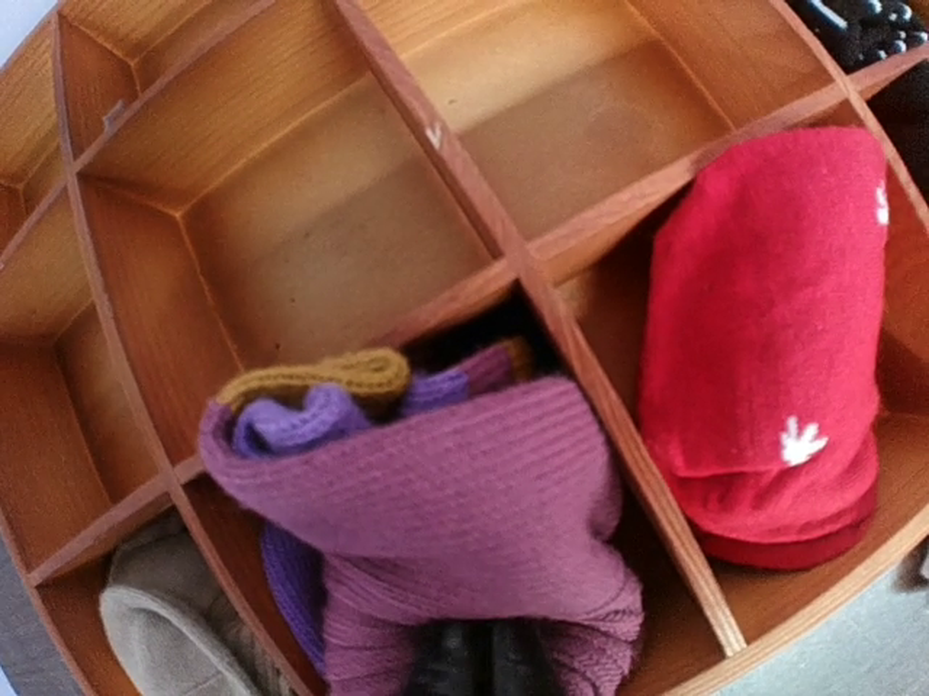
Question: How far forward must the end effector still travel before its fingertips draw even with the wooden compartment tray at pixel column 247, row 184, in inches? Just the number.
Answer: 3.1

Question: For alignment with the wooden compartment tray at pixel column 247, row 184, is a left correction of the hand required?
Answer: yes

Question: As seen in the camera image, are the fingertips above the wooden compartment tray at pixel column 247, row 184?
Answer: no

